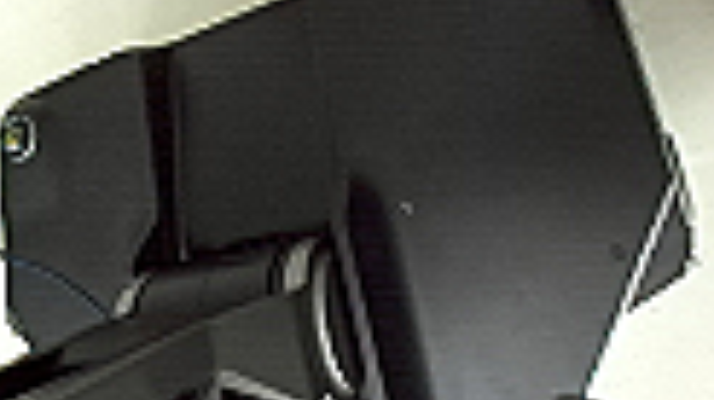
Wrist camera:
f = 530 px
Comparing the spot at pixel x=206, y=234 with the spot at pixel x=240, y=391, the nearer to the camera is the spot at pixel x=240, y=391.
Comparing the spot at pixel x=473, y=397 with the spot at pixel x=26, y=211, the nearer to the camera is the spot at pixel x=473, y=397.
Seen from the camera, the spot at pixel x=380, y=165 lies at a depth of 0.424 metres.
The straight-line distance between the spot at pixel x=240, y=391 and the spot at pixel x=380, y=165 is 0.203 metres.
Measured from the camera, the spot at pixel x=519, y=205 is 0.403 metres away.
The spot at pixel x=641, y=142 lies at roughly 0.383 metres from the camera.
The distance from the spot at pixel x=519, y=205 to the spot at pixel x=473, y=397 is 0.146 metres.
